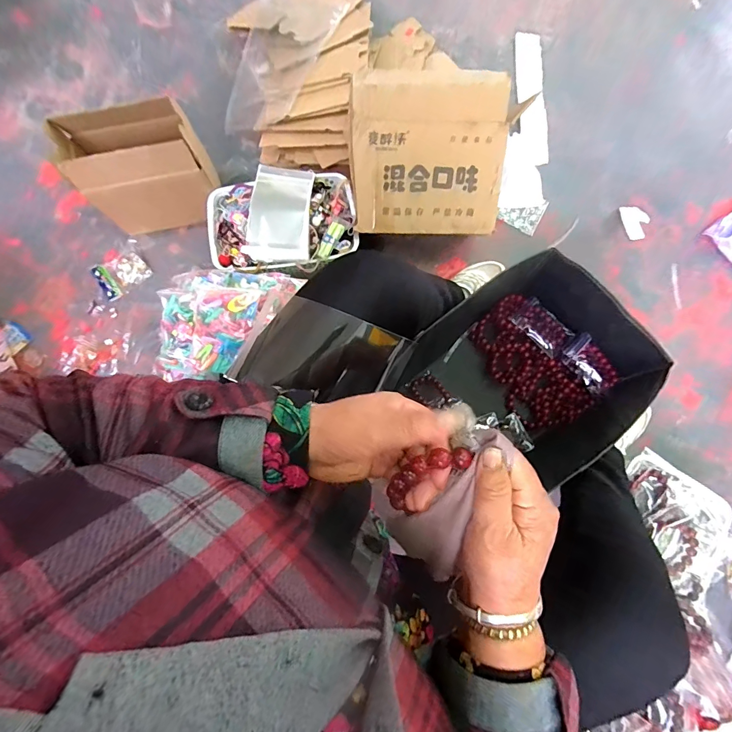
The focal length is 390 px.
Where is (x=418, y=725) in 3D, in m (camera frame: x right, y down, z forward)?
(0.029, 0.197, 0.214)

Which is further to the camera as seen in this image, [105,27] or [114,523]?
[105,27]

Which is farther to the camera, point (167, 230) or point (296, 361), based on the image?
point (167, 230)

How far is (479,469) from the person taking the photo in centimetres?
26.6

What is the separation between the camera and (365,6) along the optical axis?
3.059 feet

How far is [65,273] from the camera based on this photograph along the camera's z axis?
0.902 metres

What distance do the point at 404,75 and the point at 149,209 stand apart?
1.878 ft

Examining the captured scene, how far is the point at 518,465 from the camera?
266mm

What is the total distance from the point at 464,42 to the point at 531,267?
730 mm

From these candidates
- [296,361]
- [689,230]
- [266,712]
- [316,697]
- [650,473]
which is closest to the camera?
[266,712]

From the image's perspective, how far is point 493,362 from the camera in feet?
2.640

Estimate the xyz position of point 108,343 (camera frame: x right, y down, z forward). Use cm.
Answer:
(-56.7, -4.9, 85.8)

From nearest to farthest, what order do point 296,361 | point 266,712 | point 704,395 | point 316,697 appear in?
1. point 266,712
2. point 316,697
3. point 296,361
4. point 704,395

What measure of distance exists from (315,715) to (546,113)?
3.936 feet

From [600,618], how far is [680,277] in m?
0.798

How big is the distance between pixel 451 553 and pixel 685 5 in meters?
1.577

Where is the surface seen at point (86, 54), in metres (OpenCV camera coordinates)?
(-0.705, -0.787, 0.985)

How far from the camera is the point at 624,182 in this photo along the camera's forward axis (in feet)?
3.136

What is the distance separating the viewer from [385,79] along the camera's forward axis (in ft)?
2.178

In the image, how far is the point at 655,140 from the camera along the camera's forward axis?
0.978m

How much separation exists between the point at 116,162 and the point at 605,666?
39.46 inches

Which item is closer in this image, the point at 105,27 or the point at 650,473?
the point at 650,473

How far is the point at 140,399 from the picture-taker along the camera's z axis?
0.280 m
